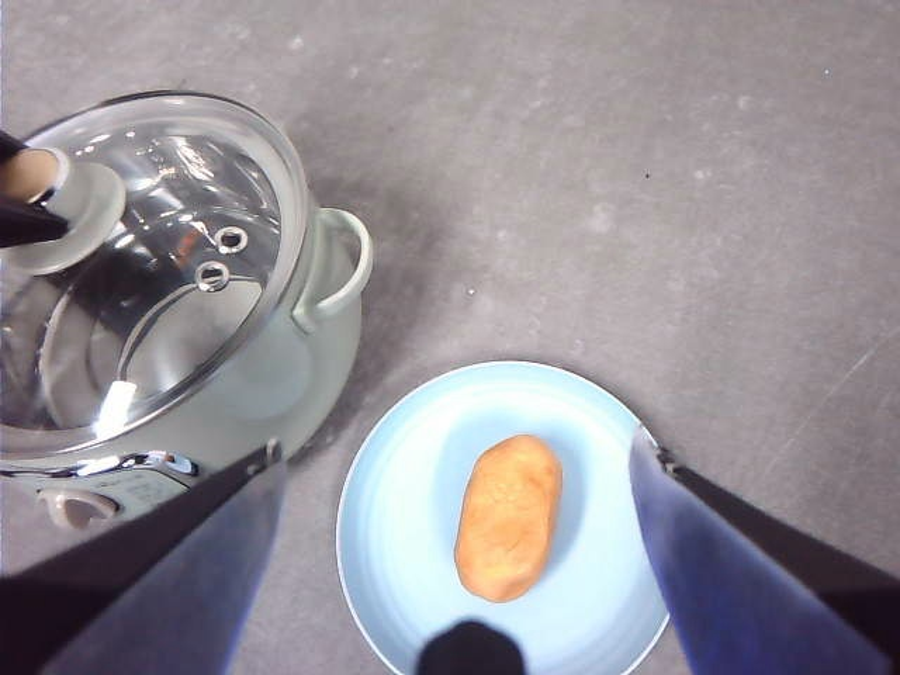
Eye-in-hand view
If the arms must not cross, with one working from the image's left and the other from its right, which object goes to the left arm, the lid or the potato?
the lid
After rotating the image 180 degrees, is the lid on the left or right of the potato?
right
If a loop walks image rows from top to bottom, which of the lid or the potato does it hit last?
the potato
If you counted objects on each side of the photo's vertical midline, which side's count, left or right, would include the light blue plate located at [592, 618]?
right
